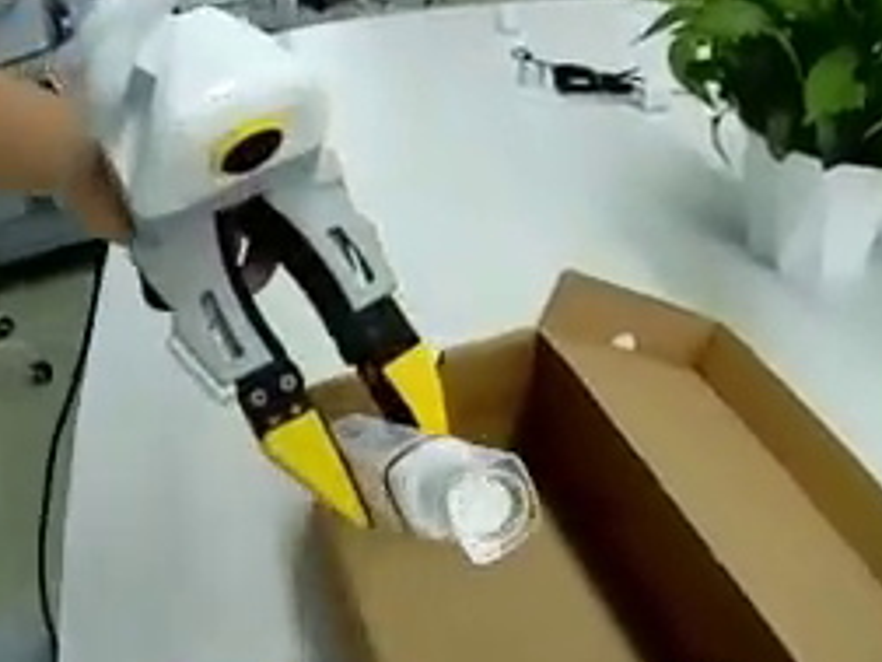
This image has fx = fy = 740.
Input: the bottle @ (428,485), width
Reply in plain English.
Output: It's about 3.1 centimeters across.
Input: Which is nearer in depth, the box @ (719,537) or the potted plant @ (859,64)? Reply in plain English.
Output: The box, by the look of it.
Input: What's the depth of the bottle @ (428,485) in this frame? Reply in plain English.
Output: Close to 22.0 centimeters.
